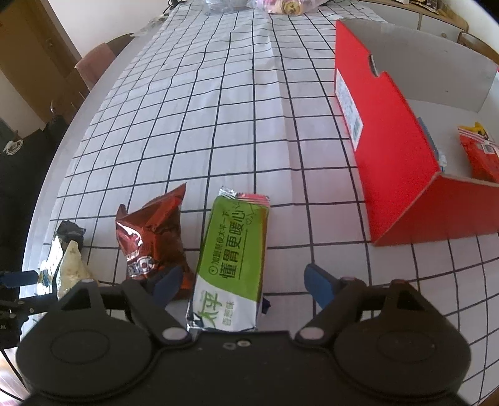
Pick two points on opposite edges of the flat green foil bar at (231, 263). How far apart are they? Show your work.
Actual size ≈ 4.4 cm
Endpoints: (199, 257), (263, 269)
Apparent size = √((263 - 199)² + (269 - 257)²) = 65 px
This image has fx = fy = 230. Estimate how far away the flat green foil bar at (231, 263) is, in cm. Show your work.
Depth = focal length × actual size / apparent size = 230 × 4.4 / 65 = 15.6 cm
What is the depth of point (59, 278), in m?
0.151
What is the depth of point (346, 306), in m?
0.068
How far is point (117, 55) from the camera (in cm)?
62.4
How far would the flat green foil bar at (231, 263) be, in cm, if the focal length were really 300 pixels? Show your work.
Depth = focal length × actual size / apparent size = 300 × 4.4 / 65 = 20.3 cm
